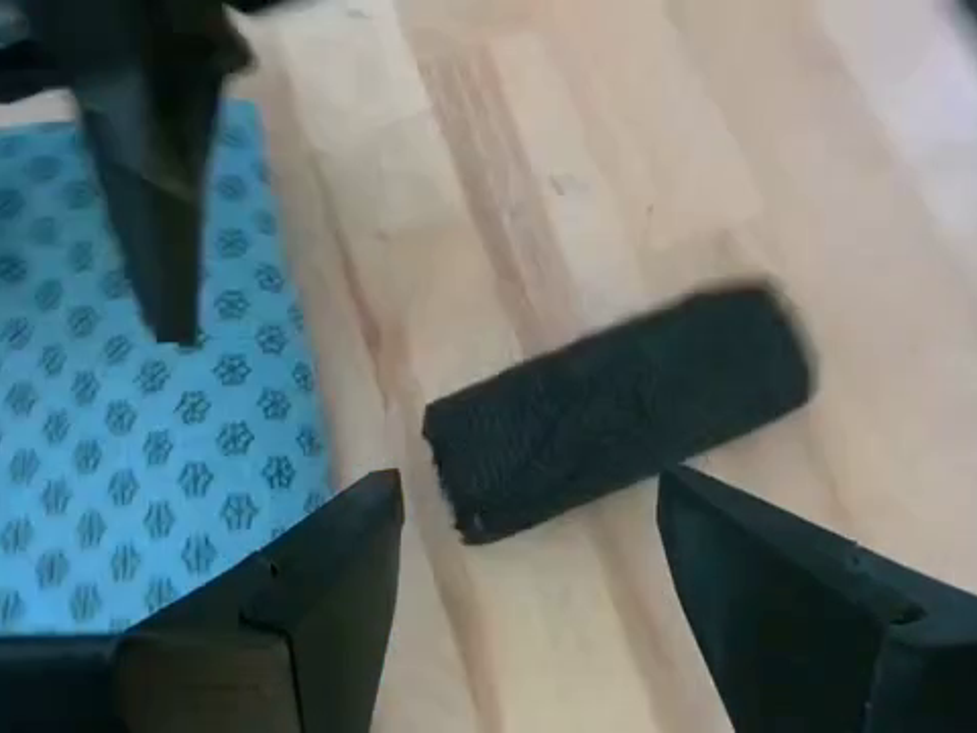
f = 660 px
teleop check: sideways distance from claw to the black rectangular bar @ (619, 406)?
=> 3.2 cm right
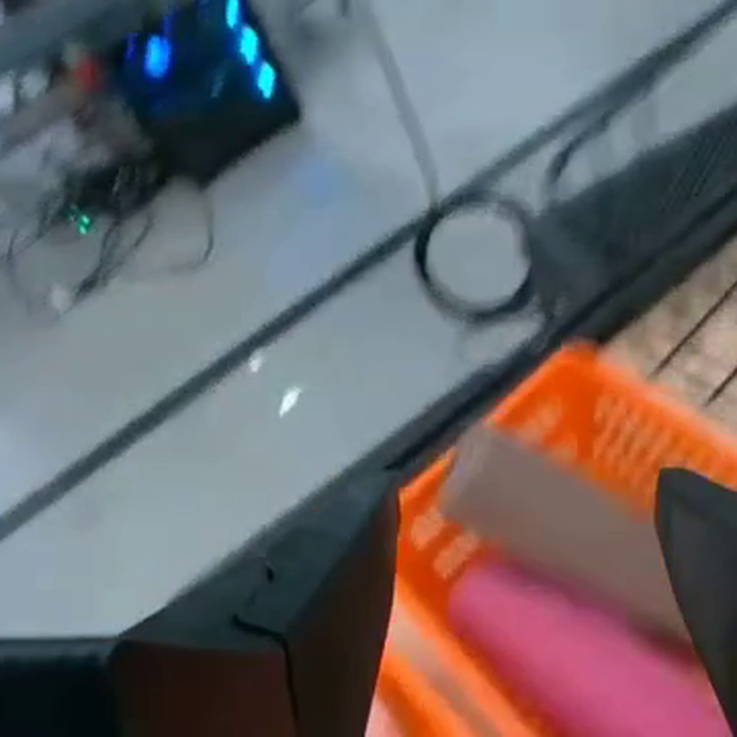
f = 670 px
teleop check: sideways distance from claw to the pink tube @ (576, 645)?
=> 2.3 cm right
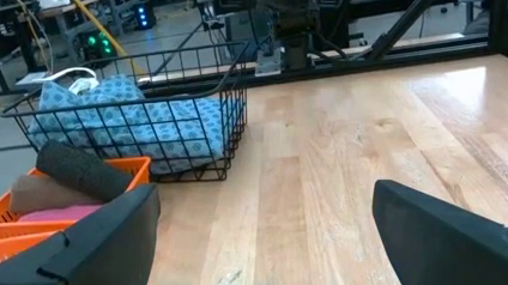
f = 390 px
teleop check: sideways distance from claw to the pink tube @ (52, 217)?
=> 19.1 cm left
